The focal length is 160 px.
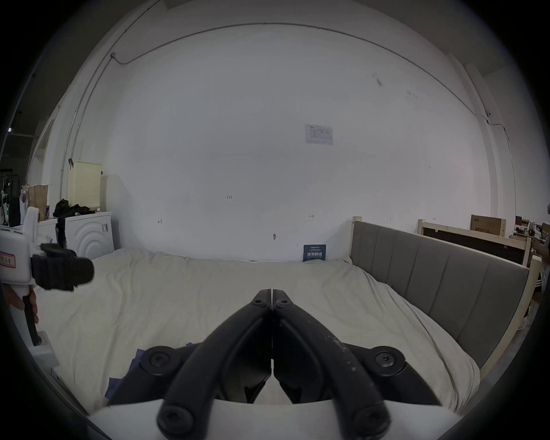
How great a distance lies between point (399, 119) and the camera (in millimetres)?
1073

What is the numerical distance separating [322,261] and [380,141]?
1.143 meters

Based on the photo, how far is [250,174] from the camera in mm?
1140

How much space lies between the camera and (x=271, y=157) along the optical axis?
1129 mm

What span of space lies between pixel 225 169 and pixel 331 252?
1.022 m

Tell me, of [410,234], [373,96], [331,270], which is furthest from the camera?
[373,96]

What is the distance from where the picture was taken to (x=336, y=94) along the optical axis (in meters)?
1.063

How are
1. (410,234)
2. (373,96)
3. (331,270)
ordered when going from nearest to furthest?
1. (410,234)
2. (331,270)
3. (373,96)

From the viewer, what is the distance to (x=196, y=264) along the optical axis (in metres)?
0.991

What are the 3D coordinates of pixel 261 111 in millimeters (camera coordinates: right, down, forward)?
(-105, -847, 1086)

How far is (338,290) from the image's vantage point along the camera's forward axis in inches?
26.88

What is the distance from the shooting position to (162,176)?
44.23 inches

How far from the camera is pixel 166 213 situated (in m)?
1.155

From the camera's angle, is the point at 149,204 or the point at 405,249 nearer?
the point at 405,249

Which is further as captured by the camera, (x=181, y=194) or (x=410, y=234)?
(x=181, y=194)

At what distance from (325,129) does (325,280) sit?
108.2 centimetres

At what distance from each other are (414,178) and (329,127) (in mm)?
953

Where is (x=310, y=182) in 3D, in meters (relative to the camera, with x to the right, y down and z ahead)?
(0.258, -0.281, 1.151)

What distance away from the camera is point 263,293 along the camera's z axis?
0.103m

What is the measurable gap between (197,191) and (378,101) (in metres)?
1.811

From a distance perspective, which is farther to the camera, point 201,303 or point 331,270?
point 331,270

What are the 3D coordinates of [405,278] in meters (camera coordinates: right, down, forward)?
(0.543, 0.239, 0.506)

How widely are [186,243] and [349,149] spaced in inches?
58.72
